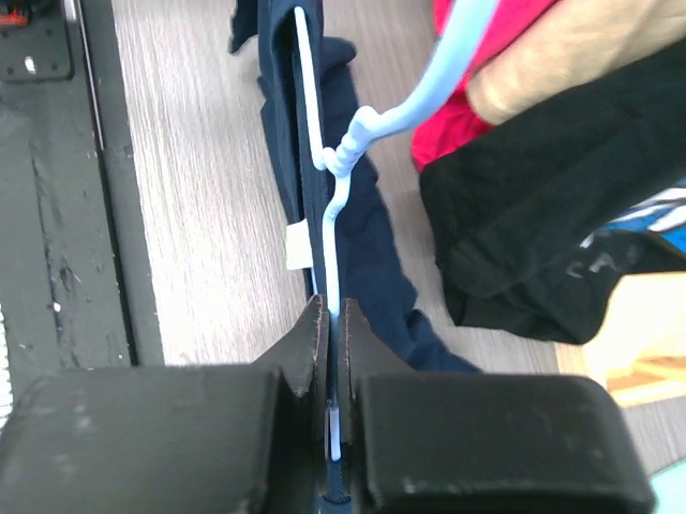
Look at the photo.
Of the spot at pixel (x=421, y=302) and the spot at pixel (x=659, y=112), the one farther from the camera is the spot at pixel (x=421, y=302).
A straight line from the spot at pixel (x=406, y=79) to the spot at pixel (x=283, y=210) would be 22.6 cm long.
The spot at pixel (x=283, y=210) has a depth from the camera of 45.7 cm.
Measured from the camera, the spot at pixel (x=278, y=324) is 43.9 cm away.
